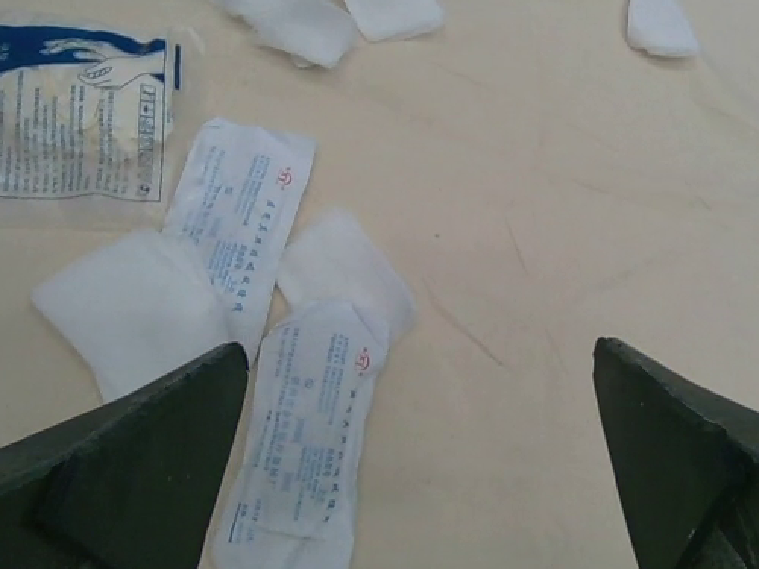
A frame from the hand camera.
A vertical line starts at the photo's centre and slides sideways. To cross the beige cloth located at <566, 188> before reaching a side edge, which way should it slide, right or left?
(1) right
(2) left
(1)
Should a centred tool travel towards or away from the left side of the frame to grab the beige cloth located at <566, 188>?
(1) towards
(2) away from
(2)
